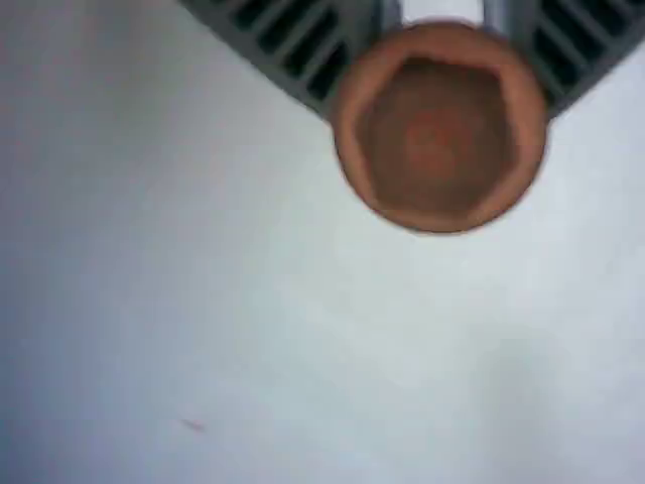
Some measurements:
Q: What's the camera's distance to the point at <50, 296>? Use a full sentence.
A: From where the picture was taken, the point at <50, 296> is about 21.4 cm away.
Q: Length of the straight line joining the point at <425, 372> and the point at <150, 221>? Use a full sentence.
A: The direct distance between the point at <425, 372> and the point at <150, 221> works out to 15.9 cm.
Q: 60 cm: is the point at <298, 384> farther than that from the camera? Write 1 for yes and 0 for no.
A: 0
